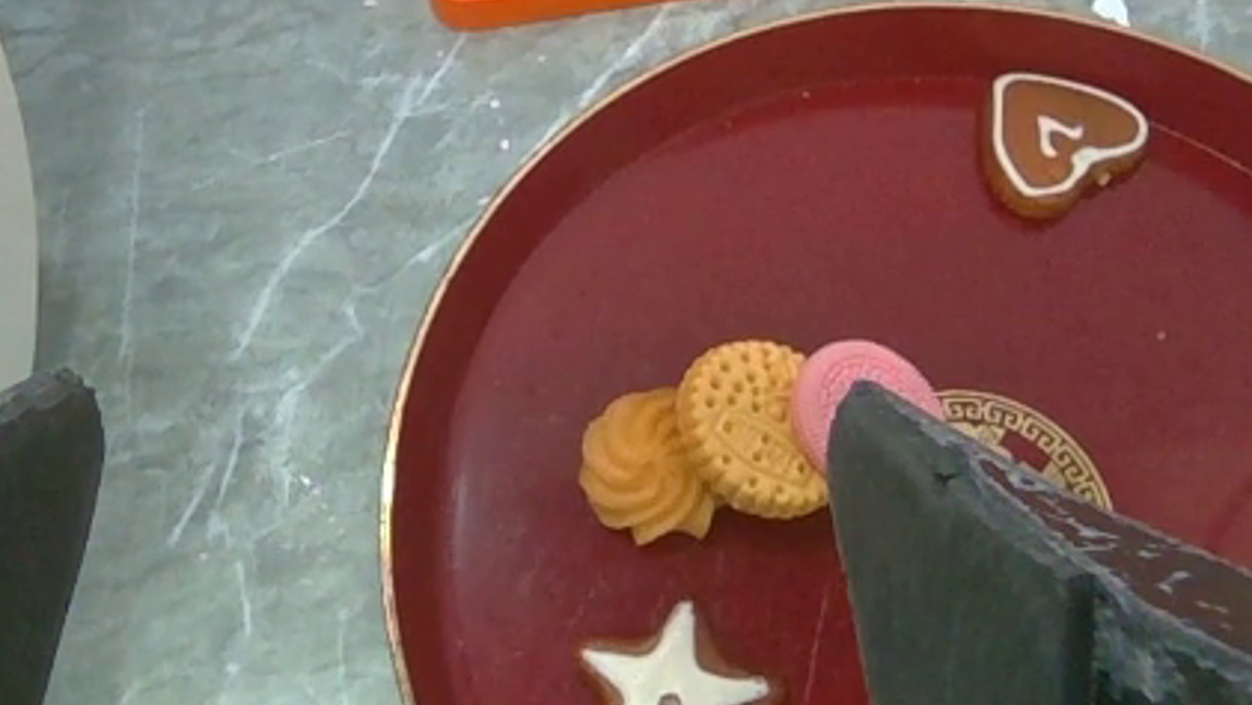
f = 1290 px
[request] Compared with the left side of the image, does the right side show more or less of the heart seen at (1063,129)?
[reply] More.
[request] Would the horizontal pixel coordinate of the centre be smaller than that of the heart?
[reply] Yes.
